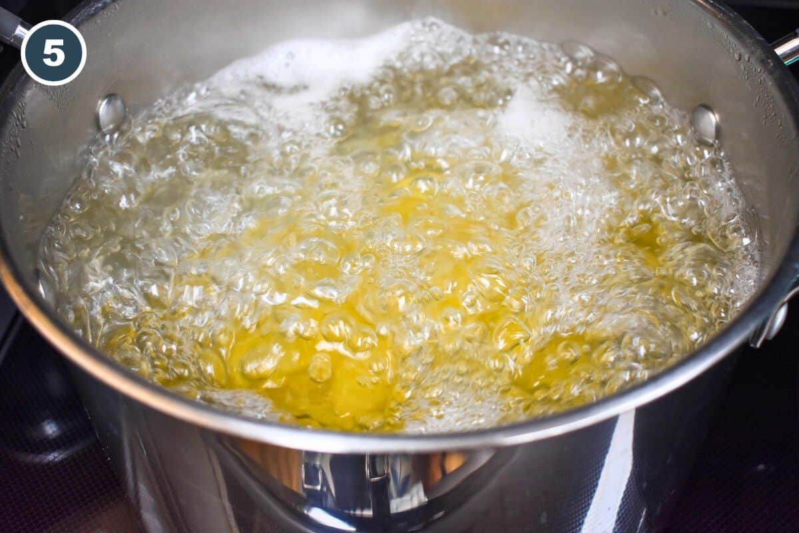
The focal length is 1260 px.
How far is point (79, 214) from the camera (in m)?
0.419
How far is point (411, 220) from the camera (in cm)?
42.6
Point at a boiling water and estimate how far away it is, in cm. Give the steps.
Position in the image: (404, 235)
Edge pixels: (44, 244), (750, 225)
Size in pixels = √((750 − 44)² + (244 − 225)²) = 706 px
Real size ≈ 23.5 cm
Distance = focal length × real size ÷ size in pixels = 1260 × 23.5 ÷ 706 = 41.9 cm
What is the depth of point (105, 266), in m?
0.405
